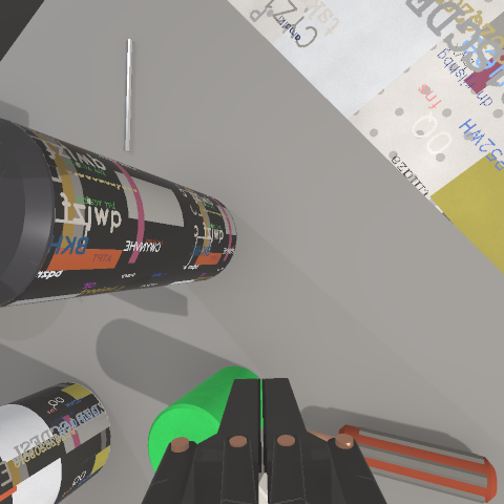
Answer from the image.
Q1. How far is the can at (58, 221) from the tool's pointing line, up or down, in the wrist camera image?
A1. up by 6.6 cm

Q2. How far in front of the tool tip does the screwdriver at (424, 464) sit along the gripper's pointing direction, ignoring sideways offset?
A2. ~1.9 cm

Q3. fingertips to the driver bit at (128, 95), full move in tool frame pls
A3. left by 8.7 cm, up by 15.9 cm, forward by 9.6 cm

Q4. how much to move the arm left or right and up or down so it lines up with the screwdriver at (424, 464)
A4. right by 7.5 cm, down by 4.1 cm

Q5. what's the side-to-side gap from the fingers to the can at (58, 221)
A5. left by 5.2 cm

